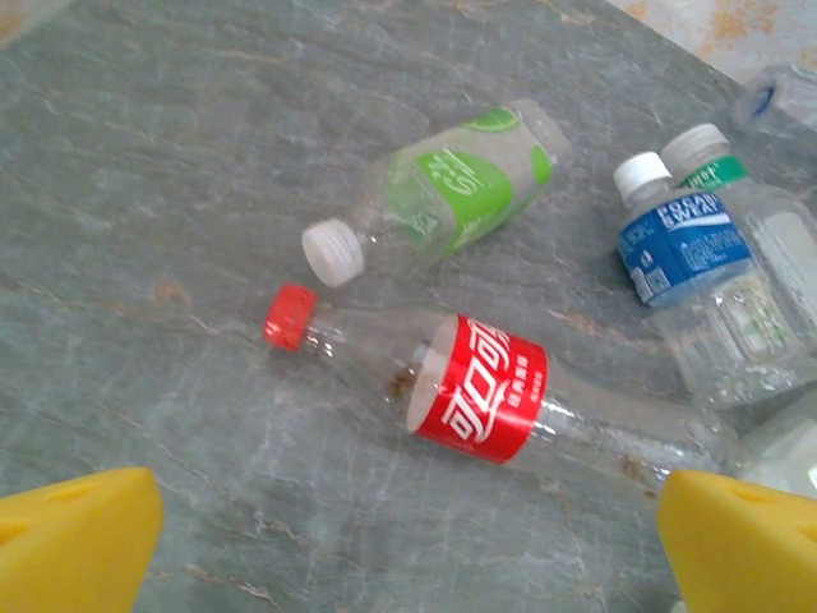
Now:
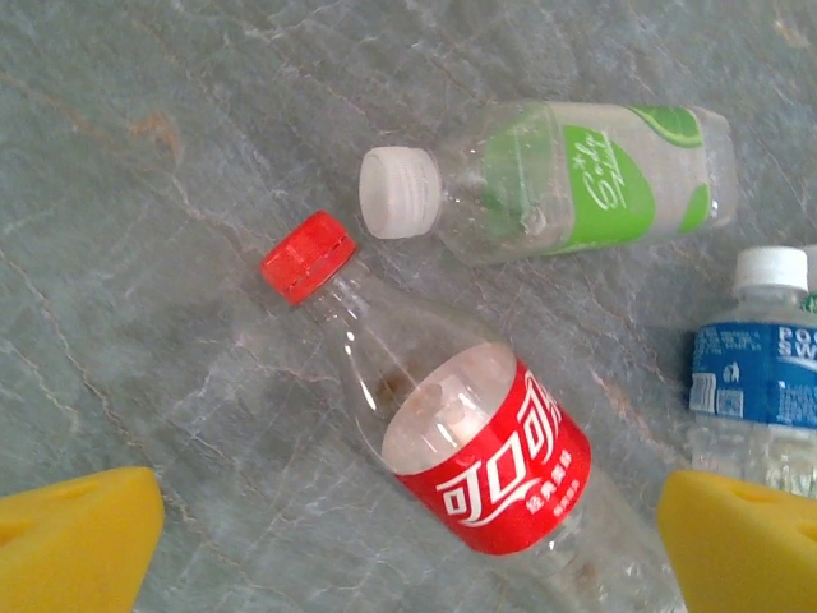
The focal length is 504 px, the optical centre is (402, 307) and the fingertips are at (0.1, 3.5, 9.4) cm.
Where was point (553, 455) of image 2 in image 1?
[511, 362]
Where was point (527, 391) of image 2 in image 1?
[472, 329]
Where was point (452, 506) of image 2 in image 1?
[461, 430]
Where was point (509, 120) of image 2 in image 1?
[380, 173]
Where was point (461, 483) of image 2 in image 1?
[455, 408]
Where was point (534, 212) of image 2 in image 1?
[420, 218]
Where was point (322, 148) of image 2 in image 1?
[277, 253]
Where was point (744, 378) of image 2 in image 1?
[655, 257]
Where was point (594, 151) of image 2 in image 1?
[443, 163]
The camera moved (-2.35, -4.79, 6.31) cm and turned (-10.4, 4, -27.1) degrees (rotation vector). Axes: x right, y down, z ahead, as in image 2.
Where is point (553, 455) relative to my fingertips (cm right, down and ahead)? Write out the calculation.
Match in image 1: (511, 362)
Lens distortion: small
Corrected for the turn = (511, 362) rotated by (10.4, -4, 27.1) degrees = (460, 308)
Disparity in y = 308 - 455 = -147 px
Pixels from centre = 308 - 307 = 1 px
Depth = (focal length * move down - pixels from centre * move ahead) / disparity = (504 * (-4.79) - 1 * 6.31) / (-147) = (-2414.16 - 6.31) / (-147) = -2420.47 / (-147) = 16.5 cm
Right of the camera = (x - centre x) * depth / focal length = (553 - 402) * 16.5 / 504 = 4.9 cm
Down from the camera = (y - centre y) * depth / focal length = (455 - 307) * 16.5 / 504 = 4.8 cm
From the fingertips = (right, down, depth) - fingertips = (4.9, 4.8, 16.5) - (0.1, 3.5, 9.4) = (4.8, 1.3, 7.1) cm
Would the fingertips close on that exact spot? no
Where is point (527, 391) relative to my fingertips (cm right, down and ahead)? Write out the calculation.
Match in image 1: (472, 329)
Lens distortion: small
Corrected for the turn = (472, 329) rotated by (10.4, -4, 27.1) degrees = (441, 262)
Disparity in y = 262 - 391 = -129 px
Pixels from centre = 262 - 307 = -45 px
Depth = (focal length * move down - pixels from centre * move ahead) / disparity = (504 * (-4.79) - (-45) * 6.31) / (-129) = (-2414.16 - (-283.95)) / (-129) = -2130.21 / (-129) = 16.5 cm
Right of the camera = (x - centre x) * depth / focal length = (527 - 402) * 16.5 / 504 = 4.1 cm
Down from the camera = (y - centre y) * depth / focal length = (391 - 307) * 16.5 / 504 = 2.8 cm
From the fingertips = (right, down, depth) - fingertips = (4.1, 2.8, 16.5) - (0.1, 3.5, 9.4) = (4.0, -0.7, 7.1) cm
Would the fingertips close on that exact spot? no
